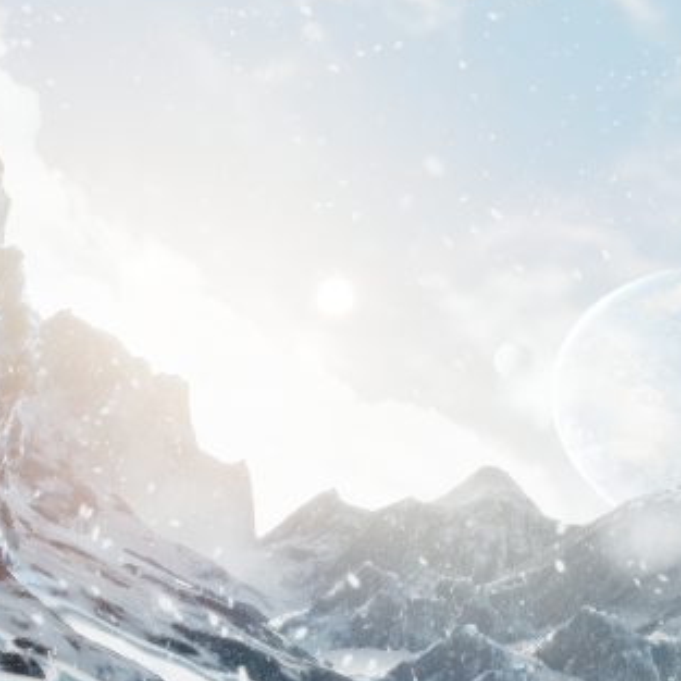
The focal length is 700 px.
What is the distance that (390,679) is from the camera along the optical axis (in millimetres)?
37803

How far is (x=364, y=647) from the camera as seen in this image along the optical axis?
47994 millimetres

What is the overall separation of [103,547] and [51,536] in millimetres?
21769

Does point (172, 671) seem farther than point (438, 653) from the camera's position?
No

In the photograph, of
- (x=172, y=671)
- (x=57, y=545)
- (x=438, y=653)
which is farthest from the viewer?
(x=438, y=653)

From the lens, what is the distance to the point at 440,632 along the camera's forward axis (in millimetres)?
52123

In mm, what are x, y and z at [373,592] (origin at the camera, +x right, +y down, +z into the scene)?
(1949, 18338, 52104)

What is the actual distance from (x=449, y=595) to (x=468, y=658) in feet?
58.9

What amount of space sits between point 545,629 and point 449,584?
7.35 m

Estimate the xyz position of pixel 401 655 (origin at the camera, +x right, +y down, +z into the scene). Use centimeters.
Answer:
(361, 2077, 4758)

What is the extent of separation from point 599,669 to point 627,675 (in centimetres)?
152

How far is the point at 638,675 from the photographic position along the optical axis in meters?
41.4

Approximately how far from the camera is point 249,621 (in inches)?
1535

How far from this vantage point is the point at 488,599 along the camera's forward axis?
55.6 m

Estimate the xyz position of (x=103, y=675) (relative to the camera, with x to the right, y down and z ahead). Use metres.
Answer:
(-5.36, 7.46, 15.14)

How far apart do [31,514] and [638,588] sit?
45163 mm

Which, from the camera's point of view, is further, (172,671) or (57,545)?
(57,545)

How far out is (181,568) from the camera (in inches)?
2709

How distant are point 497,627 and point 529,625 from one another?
317 centimetres

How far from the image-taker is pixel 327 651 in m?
46.2

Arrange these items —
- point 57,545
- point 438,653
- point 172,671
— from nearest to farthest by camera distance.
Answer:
point 172,671 < point 57,545 < point 438,653

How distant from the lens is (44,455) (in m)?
71.8
